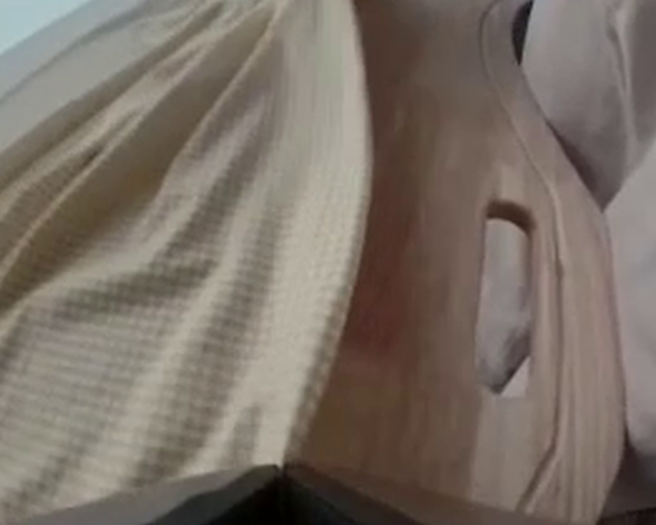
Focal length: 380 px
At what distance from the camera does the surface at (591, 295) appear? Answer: 187 mm
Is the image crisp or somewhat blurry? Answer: Somewhat blurry
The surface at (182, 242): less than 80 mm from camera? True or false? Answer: False
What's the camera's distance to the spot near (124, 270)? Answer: 176 mm
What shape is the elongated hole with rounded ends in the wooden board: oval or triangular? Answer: Oval
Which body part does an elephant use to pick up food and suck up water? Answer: An elephant uses its trunk.
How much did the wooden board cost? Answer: The photo can't show that
